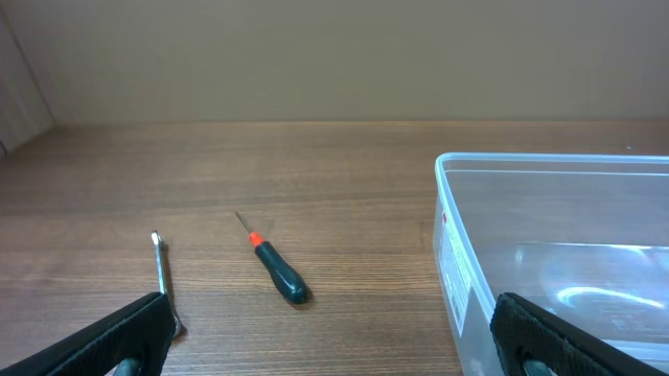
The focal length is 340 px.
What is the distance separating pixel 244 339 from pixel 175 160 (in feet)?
1.106

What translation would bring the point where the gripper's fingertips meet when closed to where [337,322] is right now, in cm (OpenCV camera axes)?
(0.3, 7.5, 18.2)

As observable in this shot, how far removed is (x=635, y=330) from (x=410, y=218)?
0.685 feet

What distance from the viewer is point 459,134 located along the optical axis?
565 mm

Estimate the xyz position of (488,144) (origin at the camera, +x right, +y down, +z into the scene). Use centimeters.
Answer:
(24.1, -7.0, 53.2)

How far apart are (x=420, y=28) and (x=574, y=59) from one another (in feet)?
0.863

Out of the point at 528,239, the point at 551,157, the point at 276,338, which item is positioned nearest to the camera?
the point at 276,338

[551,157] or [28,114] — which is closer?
[551,157]

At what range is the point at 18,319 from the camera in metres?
0.283

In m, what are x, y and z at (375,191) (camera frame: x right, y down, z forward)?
(0.051, 0.003, 0.431)

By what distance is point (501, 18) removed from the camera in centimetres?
52.2

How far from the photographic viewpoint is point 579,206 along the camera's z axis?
0.318 meters

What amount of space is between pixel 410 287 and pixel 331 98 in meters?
0.393

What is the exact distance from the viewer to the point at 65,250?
35.1cm

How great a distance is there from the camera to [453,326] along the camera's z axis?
26.5 cm

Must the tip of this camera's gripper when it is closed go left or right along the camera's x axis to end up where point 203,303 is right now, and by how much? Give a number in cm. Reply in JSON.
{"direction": "left", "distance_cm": 11.3}

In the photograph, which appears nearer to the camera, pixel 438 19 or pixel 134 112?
pixel 438 19

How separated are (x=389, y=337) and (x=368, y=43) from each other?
45.2cm

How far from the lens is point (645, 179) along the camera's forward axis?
11.79 inches

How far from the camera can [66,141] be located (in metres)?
0.569

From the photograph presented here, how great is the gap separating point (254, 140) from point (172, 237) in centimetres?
24.0

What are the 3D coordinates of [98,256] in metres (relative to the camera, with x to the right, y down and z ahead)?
(-0.241, 0.069, 0.343)

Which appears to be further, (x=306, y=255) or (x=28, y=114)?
(x=28, y=114)

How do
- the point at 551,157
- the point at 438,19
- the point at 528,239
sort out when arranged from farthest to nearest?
the point at 438,19, the point at 528,239, the point at 551,157

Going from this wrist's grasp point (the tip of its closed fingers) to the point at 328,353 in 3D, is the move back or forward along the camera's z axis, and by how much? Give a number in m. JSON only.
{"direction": "forward", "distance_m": 0.160}

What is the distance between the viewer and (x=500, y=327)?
9.2 centimetres

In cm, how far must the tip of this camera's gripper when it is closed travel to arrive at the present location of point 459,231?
14.3
